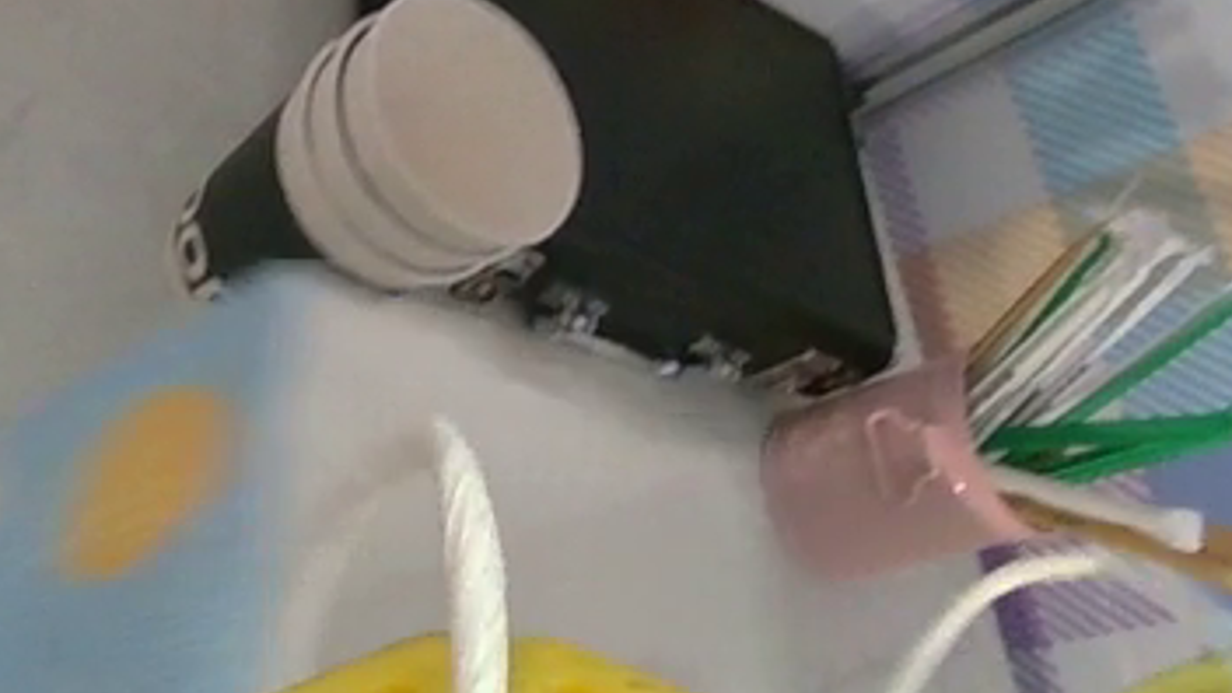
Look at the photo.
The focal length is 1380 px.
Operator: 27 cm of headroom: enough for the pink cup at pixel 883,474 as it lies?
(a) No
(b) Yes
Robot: (b)
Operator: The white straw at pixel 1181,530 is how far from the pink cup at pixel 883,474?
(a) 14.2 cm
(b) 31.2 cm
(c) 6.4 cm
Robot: (a)
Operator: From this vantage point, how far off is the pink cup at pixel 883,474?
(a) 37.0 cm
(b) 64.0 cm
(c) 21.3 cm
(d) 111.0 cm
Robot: (b)
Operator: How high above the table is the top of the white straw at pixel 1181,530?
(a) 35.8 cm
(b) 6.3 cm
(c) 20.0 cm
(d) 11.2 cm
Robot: (c)
